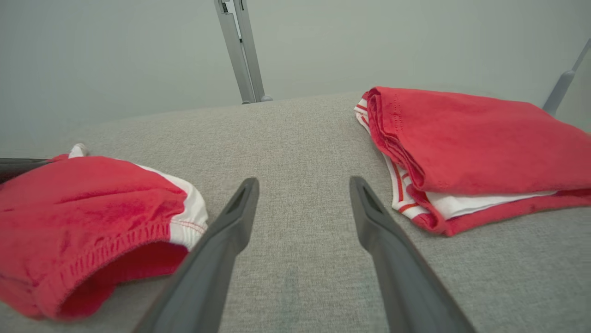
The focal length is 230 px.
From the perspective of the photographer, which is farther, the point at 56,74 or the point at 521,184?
the point at 56,74

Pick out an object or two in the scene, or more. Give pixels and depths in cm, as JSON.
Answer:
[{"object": "metal post", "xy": [240, 51], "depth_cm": 61.9}]

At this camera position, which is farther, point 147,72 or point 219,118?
point 147,72

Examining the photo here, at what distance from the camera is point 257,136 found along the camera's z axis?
276mm

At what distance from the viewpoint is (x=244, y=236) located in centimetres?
8.6

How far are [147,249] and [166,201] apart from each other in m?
0.034

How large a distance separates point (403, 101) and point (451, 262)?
0.488 feet

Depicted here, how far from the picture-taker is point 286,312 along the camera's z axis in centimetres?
13.4

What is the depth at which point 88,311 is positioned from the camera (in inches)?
4.91

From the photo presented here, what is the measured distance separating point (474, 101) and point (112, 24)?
0.787 meters

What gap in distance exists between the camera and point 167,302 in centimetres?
5.4

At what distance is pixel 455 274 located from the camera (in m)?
0.140

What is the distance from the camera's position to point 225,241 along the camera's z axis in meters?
0.075

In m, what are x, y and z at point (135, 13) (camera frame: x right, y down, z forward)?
(-0.397, -0.381, 0.546)

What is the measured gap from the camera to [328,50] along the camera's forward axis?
0.624 m

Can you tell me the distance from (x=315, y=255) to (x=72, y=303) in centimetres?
14.5

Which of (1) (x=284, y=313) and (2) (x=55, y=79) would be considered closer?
(1) (x=284, y=313)

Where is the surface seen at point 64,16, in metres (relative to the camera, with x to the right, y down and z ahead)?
(-0.586, -0.381, 0.537)
